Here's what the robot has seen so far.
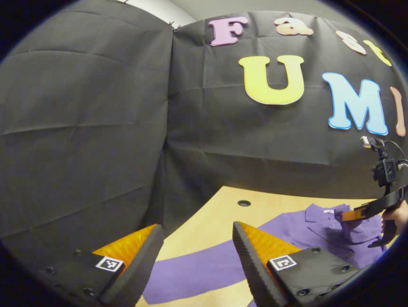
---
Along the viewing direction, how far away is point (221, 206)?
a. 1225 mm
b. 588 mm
b. 588 mm

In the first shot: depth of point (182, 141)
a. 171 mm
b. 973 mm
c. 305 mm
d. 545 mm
b. 973 mm

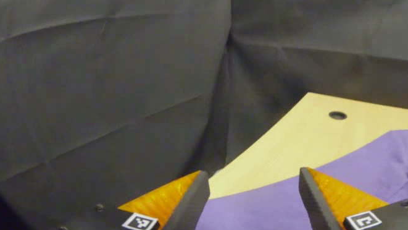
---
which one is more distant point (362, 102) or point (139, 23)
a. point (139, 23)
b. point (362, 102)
a. point (139, 23)

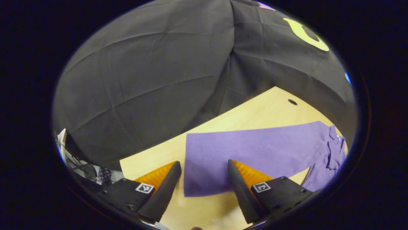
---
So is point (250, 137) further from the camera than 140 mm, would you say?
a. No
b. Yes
b. Yes

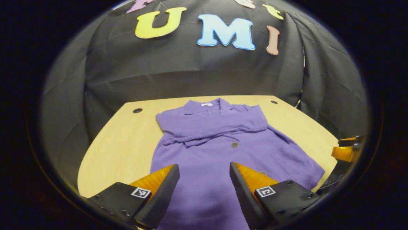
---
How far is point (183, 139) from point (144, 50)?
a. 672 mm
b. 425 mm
a. 672 mm

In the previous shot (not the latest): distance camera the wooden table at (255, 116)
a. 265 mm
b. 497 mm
a. 265 mm

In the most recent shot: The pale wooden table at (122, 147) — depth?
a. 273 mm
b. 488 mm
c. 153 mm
a. 273 mm

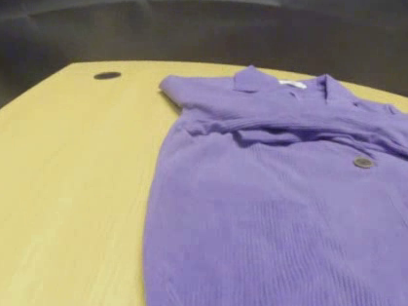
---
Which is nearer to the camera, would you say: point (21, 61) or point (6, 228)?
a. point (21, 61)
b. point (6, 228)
b. point (6, 228)

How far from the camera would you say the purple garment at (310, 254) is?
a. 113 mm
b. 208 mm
b. 208 mm

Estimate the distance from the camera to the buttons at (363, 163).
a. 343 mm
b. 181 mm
a. 343 mm

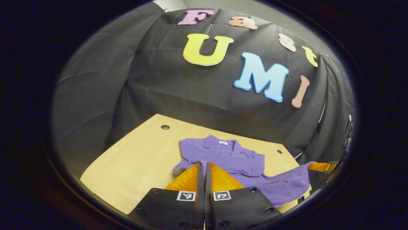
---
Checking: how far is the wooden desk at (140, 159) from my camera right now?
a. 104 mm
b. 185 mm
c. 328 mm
c. 328 mm

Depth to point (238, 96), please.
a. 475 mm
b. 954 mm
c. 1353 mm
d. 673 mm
d. 673 mm

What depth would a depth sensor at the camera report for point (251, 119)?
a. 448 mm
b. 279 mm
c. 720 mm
c. 720 mm

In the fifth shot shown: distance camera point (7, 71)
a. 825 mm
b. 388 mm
a. 825 mm

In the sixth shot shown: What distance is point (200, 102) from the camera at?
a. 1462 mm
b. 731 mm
b. 731 mm

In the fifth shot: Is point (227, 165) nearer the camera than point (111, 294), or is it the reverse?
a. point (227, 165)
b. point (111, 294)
b. point (111, 294)

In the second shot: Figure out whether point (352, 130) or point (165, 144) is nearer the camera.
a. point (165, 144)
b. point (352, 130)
b. point (352, 130)

